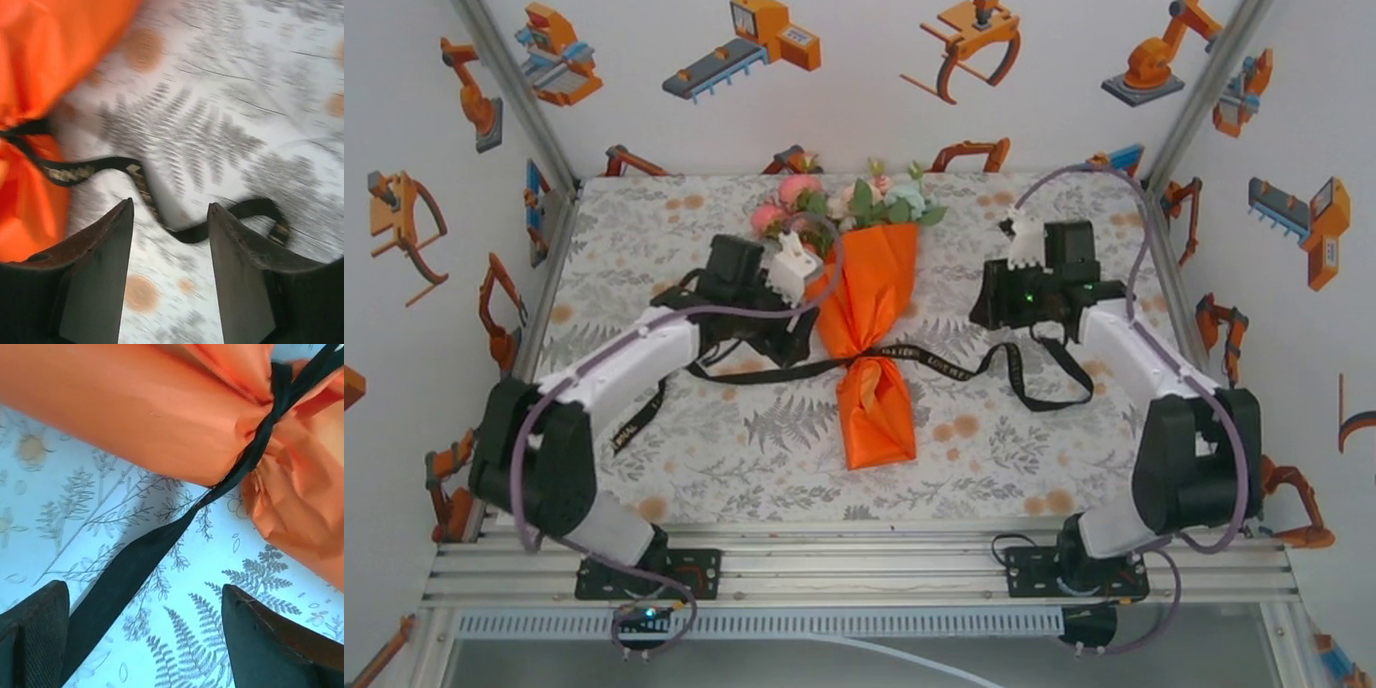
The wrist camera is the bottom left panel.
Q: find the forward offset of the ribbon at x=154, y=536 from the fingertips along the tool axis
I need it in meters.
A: Roughly 0.074 meters
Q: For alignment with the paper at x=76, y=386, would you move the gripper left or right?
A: Left
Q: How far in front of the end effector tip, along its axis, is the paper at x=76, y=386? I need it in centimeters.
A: Roughly 6.7 centimeters
